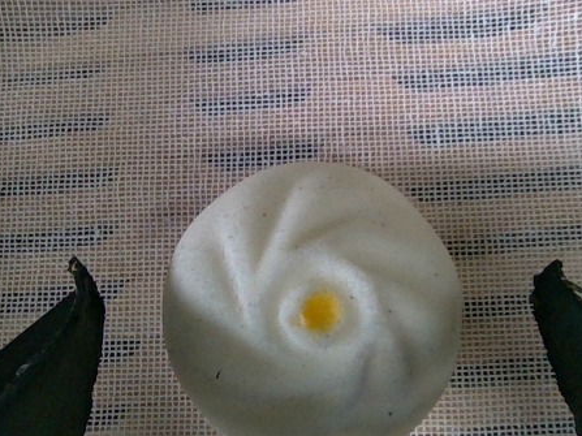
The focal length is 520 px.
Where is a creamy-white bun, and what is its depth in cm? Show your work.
Location: (304, 395)
Edges: (206, 208), (419, 421)
Size in pixels = √((419 − 206)² + (421 − 208)²) = 301 px
Actual size ≈ 5.1 cm
Distance = focal length × actual size ÷ size in pixels = 520 × 5.1 ÷ 301 = 8.8 cm
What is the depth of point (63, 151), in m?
0.124
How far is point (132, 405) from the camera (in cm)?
11.3
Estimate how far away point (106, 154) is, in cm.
12.4
